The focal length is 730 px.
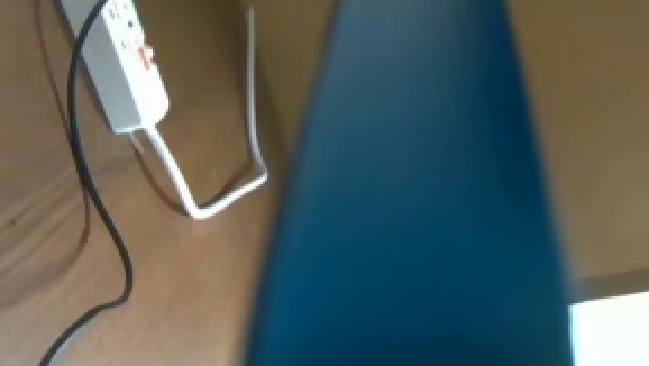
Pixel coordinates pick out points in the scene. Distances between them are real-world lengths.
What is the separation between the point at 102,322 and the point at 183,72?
0.892ft

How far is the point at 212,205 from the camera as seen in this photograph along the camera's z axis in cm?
65.8

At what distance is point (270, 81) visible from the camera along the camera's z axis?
0.912m

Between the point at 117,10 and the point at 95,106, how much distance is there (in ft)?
0.230

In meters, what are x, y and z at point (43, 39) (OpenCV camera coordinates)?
(-0.173, -0.090, 0.478)

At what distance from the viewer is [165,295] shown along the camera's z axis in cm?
55.1

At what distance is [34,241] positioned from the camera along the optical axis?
425 mm

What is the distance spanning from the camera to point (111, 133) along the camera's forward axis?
52.9cm

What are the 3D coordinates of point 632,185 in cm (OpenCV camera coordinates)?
(37.9, 0.3, 85.8)

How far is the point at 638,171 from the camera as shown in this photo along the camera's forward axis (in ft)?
2.793

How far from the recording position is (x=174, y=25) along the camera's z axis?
26.72 inches

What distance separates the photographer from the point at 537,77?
2.743ft

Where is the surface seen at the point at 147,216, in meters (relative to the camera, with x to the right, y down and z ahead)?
(-0.125, 0.023, 0.551)

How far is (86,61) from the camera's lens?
0.517 meters

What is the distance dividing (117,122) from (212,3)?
0.968 ft

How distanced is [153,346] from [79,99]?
0.567 feet
